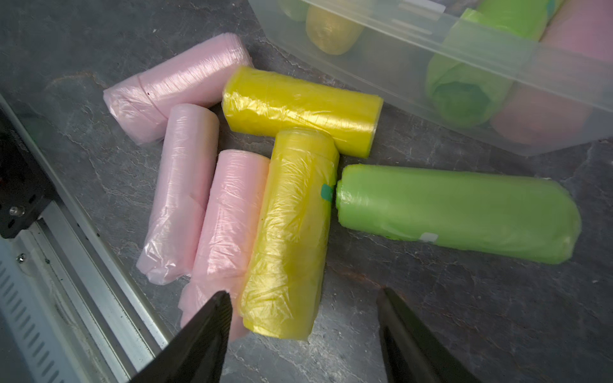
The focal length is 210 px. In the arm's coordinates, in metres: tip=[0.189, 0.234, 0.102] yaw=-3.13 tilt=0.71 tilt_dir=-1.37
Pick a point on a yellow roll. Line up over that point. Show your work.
Yellow roll: at (292, 231)
Spot straight below the gripper: (315, 284)
Gap right in the picture ≈ -0.015 m
Gap up in the picture ≈ 0.033 m
Picture right, in the arm's axes = (cos(yaw), sin(yaw)) = (cos(-3.13), sin(-3.13)) = (-1.000, -0.012)
Picture up, in the arm's axes = (-sin(yaw), cos(yaw)) = (0.012, -1.000)
Move = gap right × picture right + gap up × picture up = -0.015 × (-1.000, -0.012) + 0.033 × (0.012, -1.000) = (0.015, -0.033) m
New position = tip + move = (0.189, 0.234) + (0.015, -0.033) = (0.204, 0.201) m
Length of the move = √(0.015² + (-0.033)²) = 0.036 m
Lined up before the move (within 0.02 m)? 0.036 ≥ 0.02, so no
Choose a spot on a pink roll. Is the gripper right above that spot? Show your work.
Pink roll: at (229, 225)
Spot straight below the gripper: (315, 284)
Gap right in the picture ≈ -0.067 m
Gap up in the picture ≈ 0.038 m
Picture right, in the arm's axes = (cos(yaw), sin(yaw)) = (cos(-3.13), sin(-3.13)) = (-1.000, -0.012)
Picture up, in the arm's axes = (-sin(yaw), cos(yaw)) = (0.012, -1.000)
Move = gap right × picture right + gap up × picture up = -0.067 × (-1.000, -0.012) + 0.038 × (0.012, -1.000) = (0.067, -0.037) m
New position = tip + move = (0.189, 0.234) + (0.067, -0.037) = (0.256, 0.197) m
Length of the move = √(0.067² + (-0.037)²) = 0.077 m
Lined up (within 0.02 m)? 0.077 ≥ 0.02, so no
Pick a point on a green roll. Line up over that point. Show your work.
Green roll: at (457, 211)
Spot straight below the gripper: (315, 284)
Gap right in the picture ≈ 0.094 m
Gap up in the picture ≈ 0.046 m
Picture right, in the arm's axes = (cos(yaw), sin(yaw)) = (cos(-3.13), sin(-3.13)) = (-1.000, -0.012)
Picture up, in the arm's axes = (-sin(yaw), cos(yaw)) = (0.012, -1.000)
Move = gap right × picture right + gap up × picture up = 0.094 × (-1.000, -0.012) + 0.046 × (0.012, -1.000) = (-0.093, -0.047) m
New position = tip + move = (0.189, 0.234) + (-0.093, -0.047) = (0.096, 0.187) m
Length of the move = √((-0.093)² + (-0.047)²) = 0.104 m
Lined up before the move (within 0.02 m)? 0.104 ≥ 0.02, so no
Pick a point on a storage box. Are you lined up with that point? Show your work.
Storage box: at (497, 56)
Spot straight below the gripper: (315, 284)
Gap right in the picture ≈ 0.098 m
Gap up in the picture ≈ 0.113 m
Picture right, in the arm's axes = (cos(yaw), sin(yaw)) = (cos(-3.13), sin(-3.13)) = (-1.000, -0.012)
Picture up, in the arm's axes = (-sin(yaw), cos(yaw)) = (0.012, -1.000)
Move = gap right × picture right + gap up × picture up = 0.098 × (-1.000, -0.012) + 0.113 × (0.012, -1.000) = (-0.097, -0.114) m
New position = tip + move = (0.189, 0.234) + (-0.097, -0.114) = (0.092, 0.120) m
Length of the move = √((-0.097)² + (-0.114)²) = 0.150 m
Lined up (within 0.02 m)? 0.150 ≥ 0.02, so no
